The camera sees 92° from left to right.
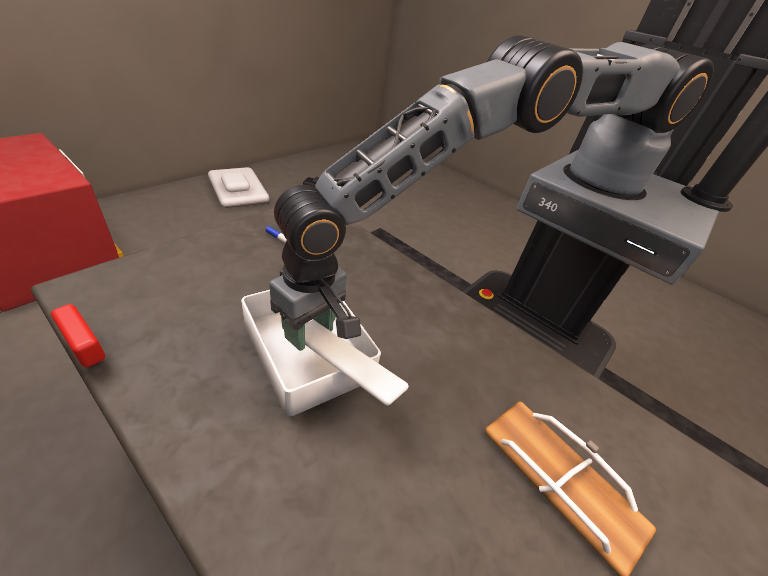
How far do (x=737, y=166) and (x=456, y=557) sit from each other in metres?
0.80

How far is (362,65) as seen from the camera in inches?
97.46

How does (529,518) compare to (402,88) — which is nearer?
(529,518)

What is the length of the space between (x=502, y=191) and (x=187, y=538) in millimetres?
2445

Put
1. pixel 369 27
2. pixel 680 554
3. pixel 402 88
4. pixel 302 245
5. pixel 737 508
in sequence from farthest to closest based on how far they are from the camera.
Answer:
pixel 402 88
pixel 369 27
pixel 737 508
pixel 680 554
pixel 302 245

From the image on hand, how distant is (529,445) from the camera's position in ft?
1.75

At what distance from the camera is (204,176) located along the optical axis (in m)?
2.06

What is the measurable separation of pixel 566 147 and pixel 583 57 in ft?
6.10

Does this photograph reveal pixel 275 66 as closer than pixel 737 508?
No

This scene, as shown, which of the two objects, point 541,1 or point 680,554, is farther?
point 541,1

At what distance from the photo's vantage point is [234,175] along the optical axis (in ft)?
6.25

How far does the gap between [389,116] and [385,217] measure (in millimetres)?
1221

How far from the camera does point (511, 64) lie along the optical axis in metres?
0.45

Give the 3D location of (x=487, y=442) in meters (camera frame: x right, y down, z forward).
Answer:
(0.150, 0.224, 0.542)

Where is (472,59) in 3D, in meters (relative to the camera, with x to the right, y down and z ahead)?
(0.530, -1.368, 2.234)

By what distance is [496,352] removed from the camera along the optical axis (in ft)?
2.22

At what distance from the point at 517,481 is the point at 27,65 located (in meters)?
2.02

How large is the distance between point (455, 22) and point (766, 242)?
77.37 inches

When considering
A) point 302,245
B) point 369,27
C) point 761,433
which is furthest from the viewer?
point 369,27

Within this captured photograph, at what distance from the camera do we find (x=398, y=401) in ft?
1.88

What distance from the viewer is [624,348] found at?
4.904 ft

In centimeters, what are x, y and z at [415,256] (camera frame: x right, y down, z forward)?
(14.9, -14.9, 176.1)

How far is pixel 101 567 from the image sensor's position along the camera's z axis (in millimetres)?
769
